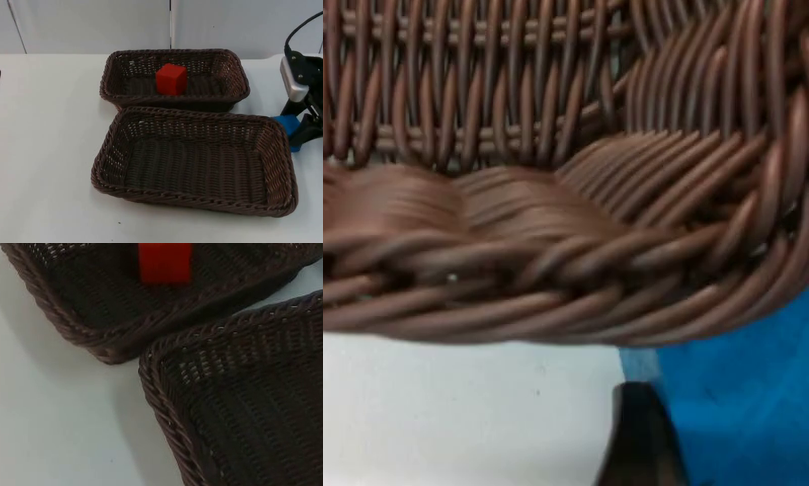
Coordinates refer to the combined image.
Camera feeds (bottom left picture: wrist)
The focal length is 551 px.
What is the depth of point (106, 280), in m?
0.56
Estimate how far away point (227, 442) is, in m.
0.46
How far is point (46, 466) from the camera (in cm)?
45.8
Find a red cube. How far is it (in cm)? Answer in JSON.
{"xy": [164, 244], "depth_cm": 51.0}
